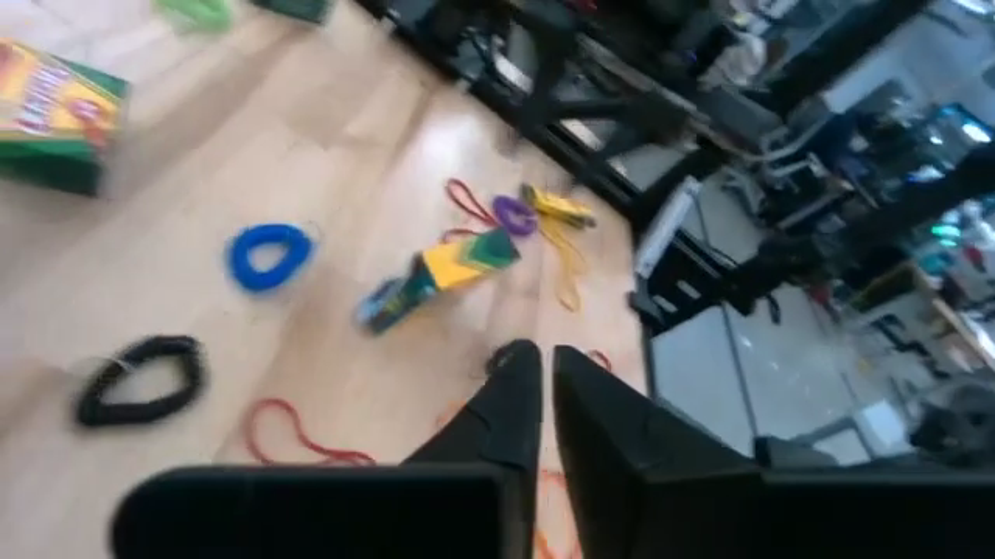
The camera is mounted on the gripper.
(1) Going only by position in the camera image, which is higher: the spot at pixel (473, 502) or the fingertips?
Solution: The fingertips
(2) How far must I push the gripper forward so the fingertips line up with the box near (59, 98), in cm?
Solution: 18.2 centimetres
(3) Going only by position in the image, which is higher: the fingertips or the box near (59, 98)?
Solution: The box near (59, 98)
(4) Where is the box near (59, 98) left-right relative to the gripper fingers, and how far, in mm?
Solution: Left by 242 millimetres
